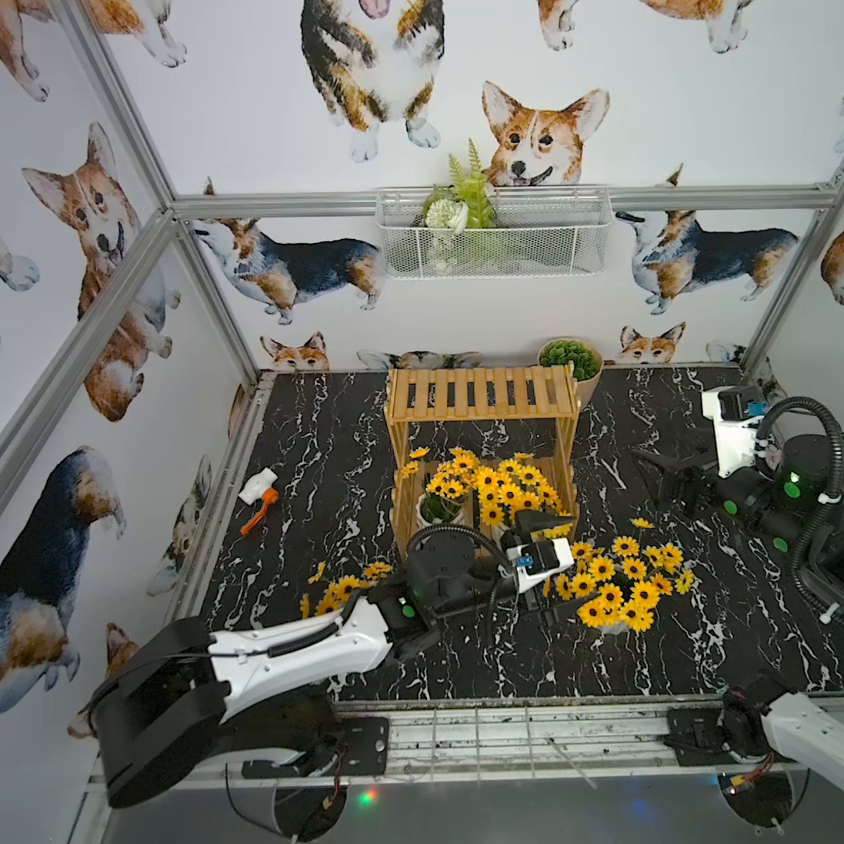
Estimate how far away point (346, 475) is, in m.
1.06
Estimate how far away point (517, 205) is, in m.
0.93
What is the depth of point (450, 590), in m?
0.57
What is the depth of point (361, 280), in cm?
109.1
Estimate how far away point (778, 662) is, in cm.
83.1
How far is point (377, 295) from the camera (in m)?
1.12
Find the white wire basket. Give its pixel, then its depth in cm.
(567, 235), 87.0 cm
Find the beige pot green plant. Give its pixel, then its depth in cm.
(586, 360), 111.0 cm
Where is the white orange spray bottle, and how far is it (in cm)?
(261, 489), 100.6 cm
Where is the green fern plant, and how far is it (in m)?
(463, 203), 0.833 m
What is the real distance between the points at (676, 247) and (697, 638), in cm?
72.9
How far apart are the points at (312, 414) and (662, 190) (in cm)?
84.0
